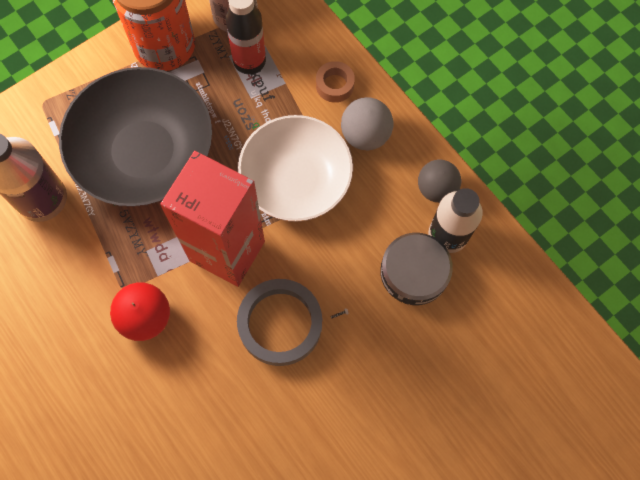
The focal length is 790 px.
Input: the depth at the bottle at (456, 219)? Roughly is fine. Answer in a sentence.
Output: The distance from the camera to the bottle at (456, 219) is 90 centimetres.
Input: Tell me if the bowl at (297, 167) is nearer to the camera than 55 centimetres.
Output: No
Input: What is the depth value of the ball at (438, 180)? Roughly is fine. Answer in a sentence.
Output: In this image, the depth of the ball at (438, 180) is roughly 97 centimetres.
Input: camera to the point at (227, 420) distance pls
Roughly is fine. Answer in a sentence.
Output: The point at (227, 420) is at a depth of 93 centimetres.
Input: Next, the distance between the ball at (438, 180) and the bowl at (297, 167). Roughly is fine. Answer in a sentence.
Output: The Euclidean distance from the ball at (438, 180) to the bowl at (297, 167) measures 18 centimetres.
